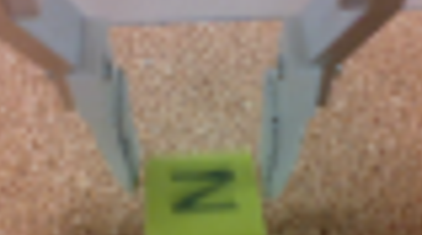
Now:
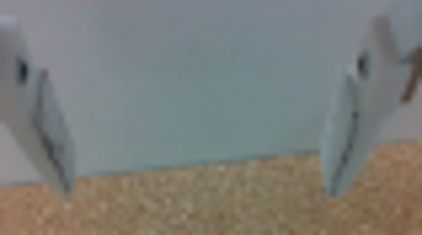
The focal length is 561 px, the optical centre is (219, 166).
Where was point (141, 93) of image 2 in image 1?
out of view
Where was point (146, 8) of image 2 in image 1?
out of view
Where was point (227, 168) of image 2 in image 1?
[221, 28]
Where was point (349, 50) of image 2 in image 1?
out of view
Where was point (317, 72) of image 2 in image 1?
out of view
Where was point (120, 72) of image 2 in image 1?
out of view
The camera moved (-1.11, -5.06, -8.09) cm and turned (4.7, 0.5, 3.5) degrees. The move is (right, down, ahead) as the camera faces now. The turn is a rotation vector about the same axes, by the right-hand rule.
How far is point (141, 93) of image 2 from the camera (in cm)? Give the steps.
In image 1: out of view, so can't triangulate
Depth by eye ≈ 36.5 cm
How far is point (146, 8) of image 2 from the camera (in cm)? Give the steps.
In image 1: out of view, so can't triangulate
Depth by eye ≈ 33.4 cm
